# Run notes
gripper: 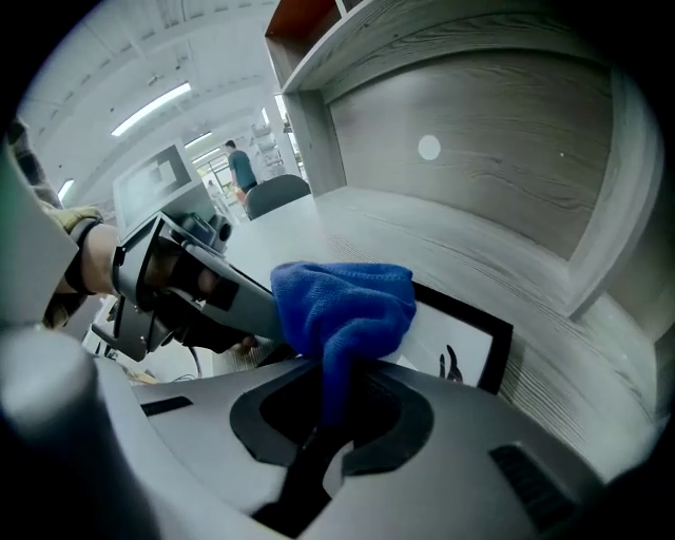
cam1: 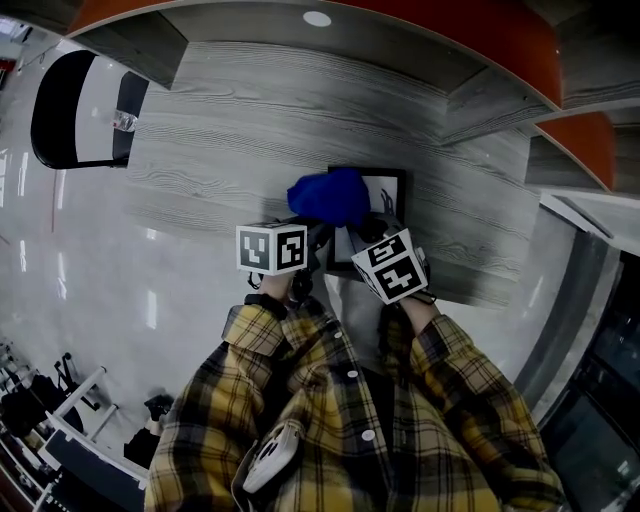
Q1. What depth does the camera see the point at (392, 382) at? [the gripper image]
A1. Approximately 6.7 centimeters.

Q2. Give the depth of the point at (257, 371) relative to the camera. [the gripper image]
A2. Roughly 7.3 centimeters.

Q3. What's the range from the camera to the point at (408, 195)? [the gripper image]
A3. 34.8 centimeters, roughly.

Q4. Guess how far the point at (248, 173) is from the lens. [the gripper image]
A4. Close to 237.2 centimeters.

